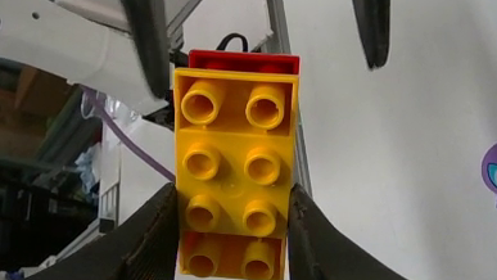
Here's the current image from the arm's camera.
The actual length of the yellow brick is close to 6.4 centimeters.
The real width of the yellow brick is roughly 3.1 centimeters.
